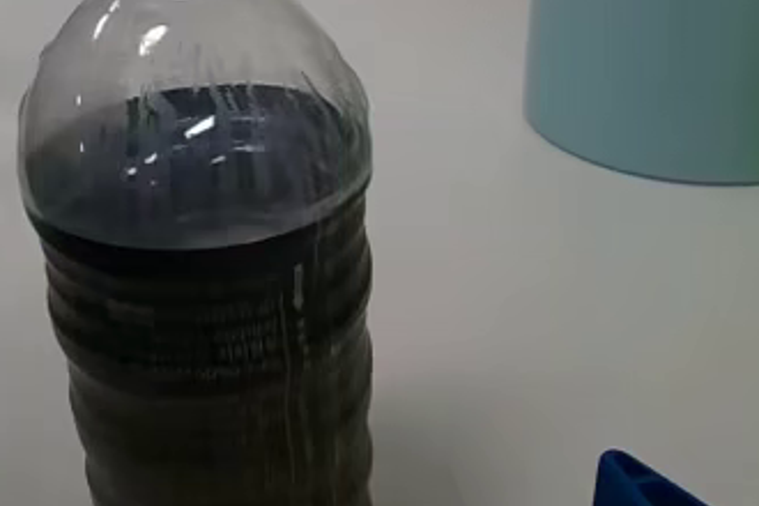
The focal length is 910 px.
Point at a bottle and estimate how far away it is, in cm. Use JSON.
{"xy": [194, 182], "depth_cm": 15.0}
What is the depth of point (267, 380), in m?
0.168
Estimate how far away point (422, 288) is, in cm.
34.0
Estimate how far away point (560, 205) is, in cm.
38.3
